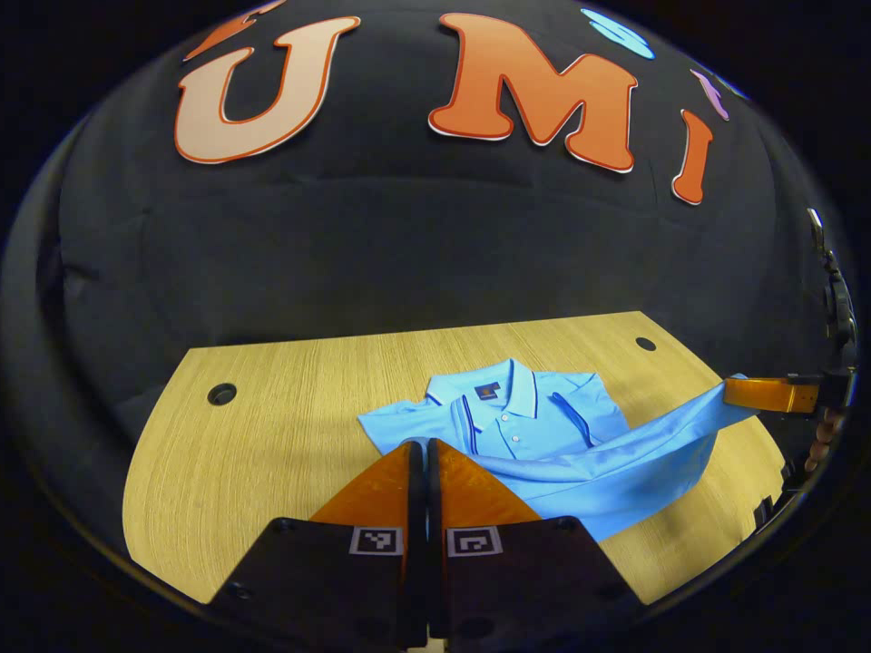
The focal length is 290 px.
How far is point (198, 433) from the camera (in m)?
0.310
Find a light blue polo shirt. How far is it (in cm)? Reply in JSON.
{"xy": [536, 423], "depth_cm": 36.3}
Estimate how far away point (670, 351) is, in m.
0.504
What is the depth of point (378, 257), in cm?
45.0
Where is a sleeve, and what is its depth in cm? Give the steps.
Location: (407, 420)
Edges: (363, 427), (464, 425)
Apparent size = sqrt((464 - 363)^2 + (427 - 425)^2) = 101 px
True size: about 13.1 cm
Depth = focal length * true size / apparent size = 290 * 13.1 / 101 = 37.6 cm
